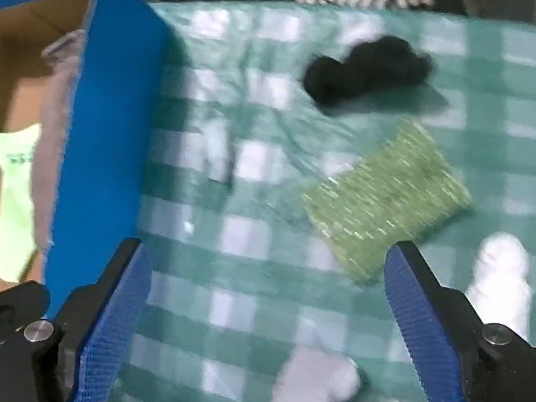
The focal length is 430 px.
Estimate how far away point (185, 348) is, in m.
0.309
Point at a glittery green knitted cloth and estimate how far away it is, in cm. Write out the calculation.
Pixel: (400, 193)
Edge pixels: (327, 242), (445, 159)
Apparent span = sqrt((445 - 327)^2 + (242 - 159)^2) = 144 px
Actual span: about 10.3 cm
Distance from the camera = focal length * actual span / apparent span = 430 * 10.3 / 144 = 30.8 cm
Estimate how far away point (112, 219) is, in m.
0.311
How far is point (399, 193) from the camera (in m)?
0.285
